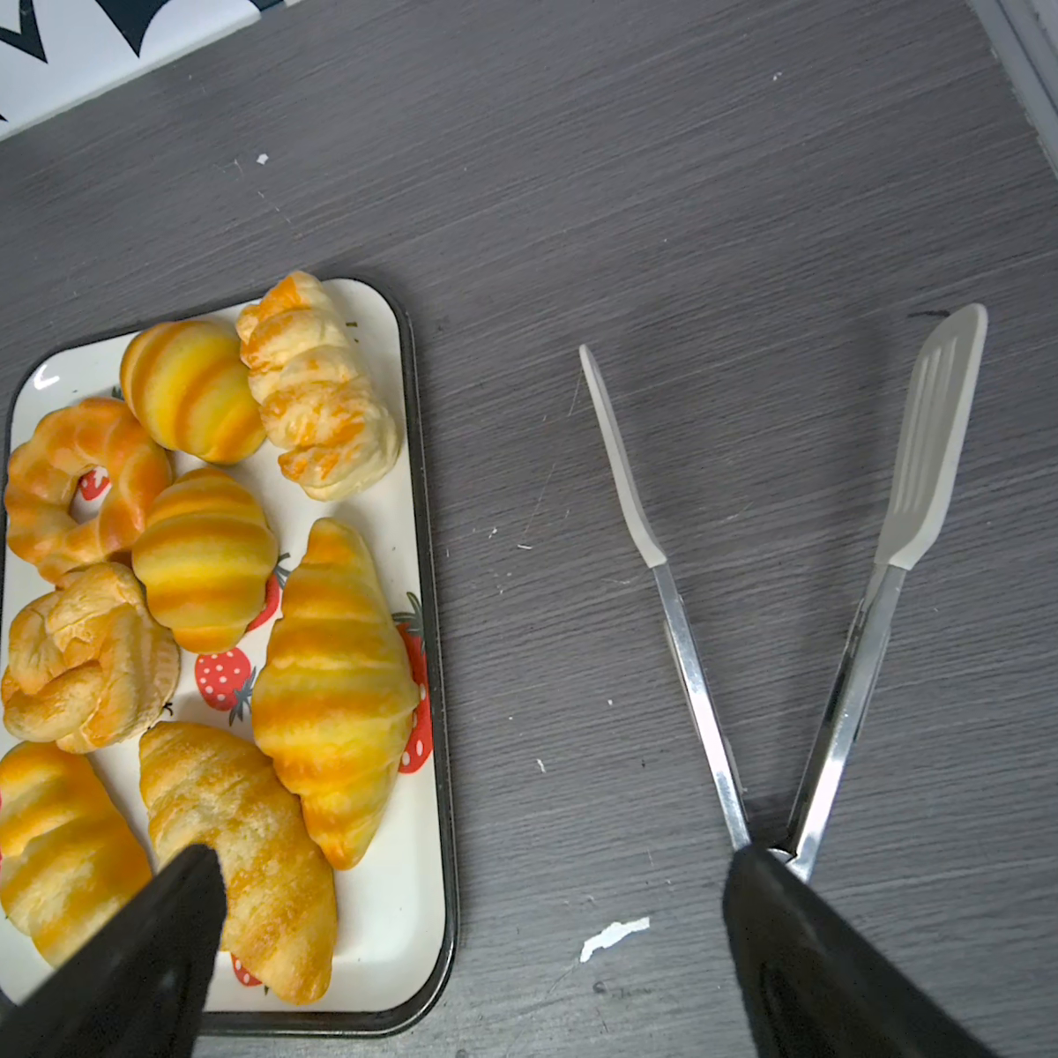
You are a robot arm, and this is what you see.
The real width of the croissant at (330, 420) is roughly 0.055 m.
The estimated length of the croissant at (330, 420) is 0.108 m.
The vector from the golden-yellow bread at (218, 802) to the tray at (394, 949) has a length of 0.103 m.
